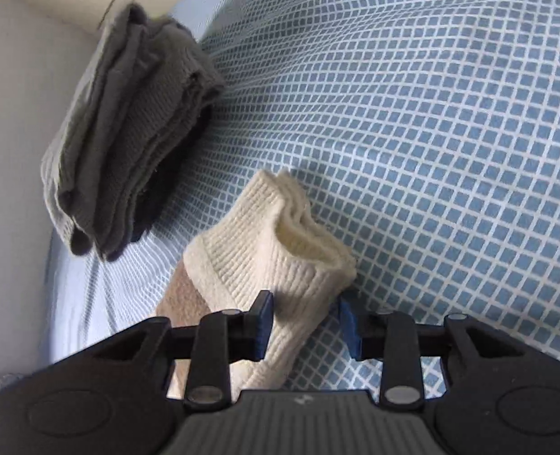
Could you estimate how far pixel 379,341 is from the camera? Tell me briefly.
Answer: Pixel 379,341 lies at roughly 94 mm from the camera.
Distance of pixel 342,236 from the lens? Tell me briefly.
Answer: Looking through the camera, pixel 342,236 is about 170 mm away.
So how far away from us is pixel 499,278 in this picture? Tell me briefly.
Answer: The z-distance from the camera to pixel 499,278 is 111 mm.
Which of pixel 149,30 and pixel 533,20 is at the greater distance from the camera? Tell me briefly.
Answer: Ranking pixel 149,30 and pixel 533,20 by depth, the farther comes out as pixel 149,30.
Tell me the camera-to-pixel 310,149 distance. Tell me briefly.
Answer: The z-distance from the camera to pixel 310,149 is 202 mm.
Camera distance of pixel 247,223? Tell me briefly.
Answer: Along the camera's viewing axis, pixel 247,223 is 175 mm out.
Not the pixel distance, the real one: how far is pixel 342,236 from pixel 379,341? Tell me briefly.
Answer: The distance from pixel 342,236 to pixel 379,341 is 82 mm.
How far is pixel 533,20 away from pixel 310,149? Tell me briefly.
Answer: The distance from pixel 533,20 to pixel 310,149 is 153 mm.
